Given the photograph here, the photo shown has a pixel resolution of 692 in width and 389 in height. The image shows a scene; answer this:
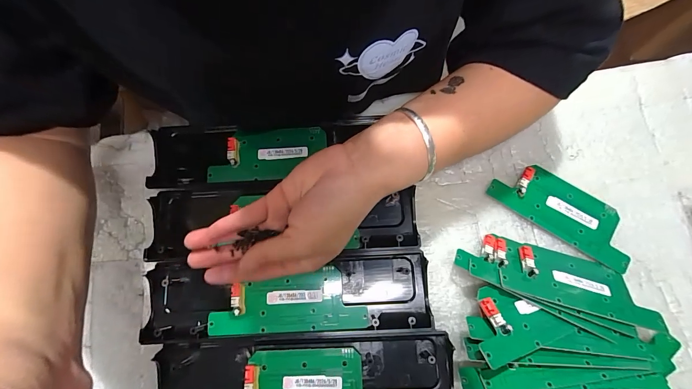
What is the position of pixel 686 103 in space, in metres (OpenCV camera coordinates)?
(0.355, -0.095, 0.336)

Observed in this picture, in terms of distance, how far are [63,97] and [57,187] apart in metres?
0.063

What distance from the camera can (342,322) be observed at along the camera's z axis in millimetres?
280

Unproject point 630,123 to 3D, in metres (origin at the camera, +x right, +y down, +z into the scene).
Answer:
(0.293, -0.073, 0.333)

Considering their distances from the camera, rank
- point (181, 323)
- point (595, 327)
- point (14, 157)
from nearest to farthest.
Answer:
point (14, 157), point (595, 327), point (181, 323)

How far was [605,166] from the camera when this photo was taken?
1.053 feet

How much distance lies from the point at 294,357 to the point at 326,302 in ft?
0.170

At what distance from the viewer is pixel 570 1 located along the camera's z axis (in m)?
0.209

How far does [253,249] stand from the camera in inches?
8.87

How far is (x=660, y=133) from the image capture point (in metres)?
0.325

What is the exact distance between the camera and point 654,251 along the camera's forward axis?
0.298m

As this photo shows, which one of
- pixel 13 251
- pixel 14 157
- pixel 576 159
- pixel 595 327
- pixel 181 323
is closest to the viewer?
pixel 13 251

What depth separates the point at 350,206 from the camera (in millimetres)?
208

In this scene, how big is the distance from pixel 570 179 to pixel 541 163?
0.029m

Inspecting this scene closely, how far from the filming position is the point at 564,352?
251 mm

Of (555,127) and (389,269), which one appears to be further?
(555,127)

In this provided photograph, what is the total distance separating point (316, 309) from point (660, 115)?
401 mm

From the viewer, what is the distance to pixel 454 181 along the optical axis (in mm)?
325

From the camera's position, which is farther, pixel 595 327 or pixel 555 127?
pixel 555 127

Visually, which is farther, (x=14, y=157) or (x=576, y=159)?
(x=576, y=159)

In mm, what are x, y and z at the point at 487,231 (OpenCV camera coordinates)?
(135, 35, 307)

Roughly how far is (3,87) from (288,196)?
181mm

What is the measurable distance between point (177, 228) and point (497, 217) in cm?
30.9
